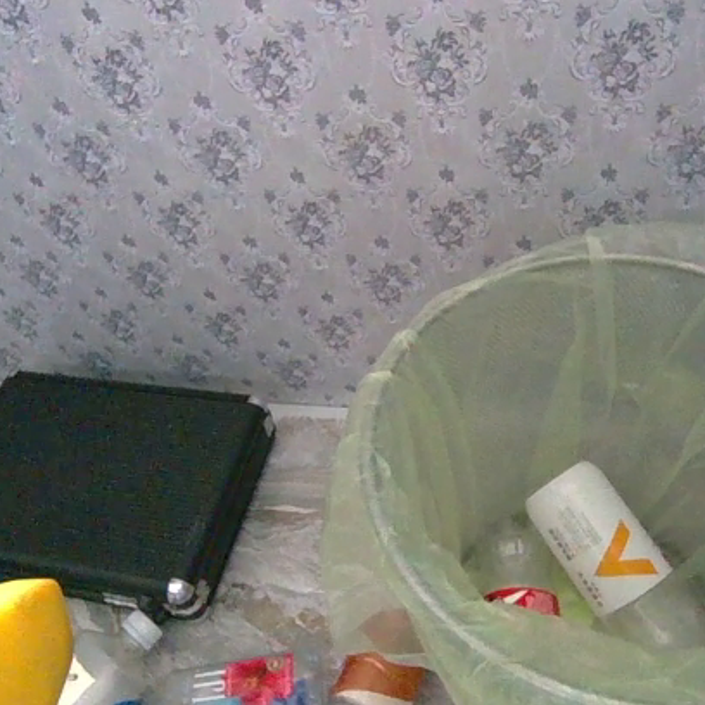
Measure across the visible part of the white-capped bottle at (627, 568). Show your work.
Real size: about 6.2 cm
Edge pixels: (588, 601), (655, 546)
Size in pixels = sqrt((655 - 588)^2 + (601 - 546)^2) = 87 px
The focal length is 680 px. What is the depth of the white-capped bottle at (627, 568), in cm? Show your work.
Depth = focal length * real size / size in pixels = 680 * 6.2 / 87 = 48.5 cm
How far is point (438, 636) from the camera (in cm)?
27.1
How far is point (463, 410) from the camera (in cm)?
42.3
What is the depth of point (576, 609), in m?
0.518
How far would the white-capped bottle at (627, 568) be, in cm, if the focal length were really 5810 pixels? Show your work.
Depth = focal length * real size / size in pixels = 5810 * 6.2 / 87 = 414.0 cm
